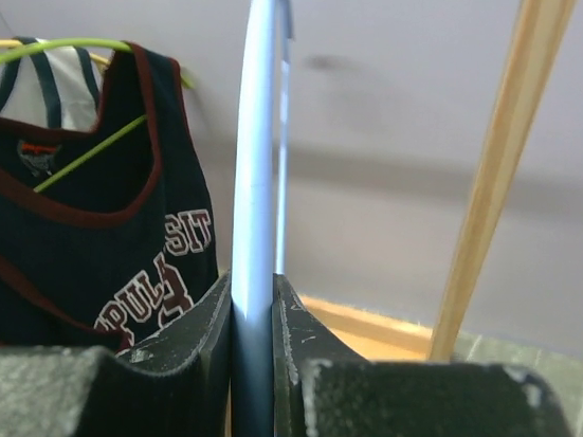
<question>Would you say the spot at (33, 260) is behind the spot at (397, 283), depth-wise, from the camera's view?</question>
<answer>no</answer>
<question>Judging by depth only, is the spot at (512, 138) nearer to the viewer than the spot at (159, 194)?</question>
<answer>yes</answer>
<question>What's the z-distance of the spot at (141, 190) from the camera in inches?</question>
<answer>18 in</answer>
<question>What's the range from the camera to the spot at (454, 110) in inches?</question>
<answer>17 in</answer>
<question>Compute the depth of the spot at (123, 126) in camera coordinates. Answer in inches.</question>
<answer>18 in</answer>
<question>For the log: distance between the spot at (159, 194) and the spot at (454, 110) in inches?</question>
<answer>13 in</answer>
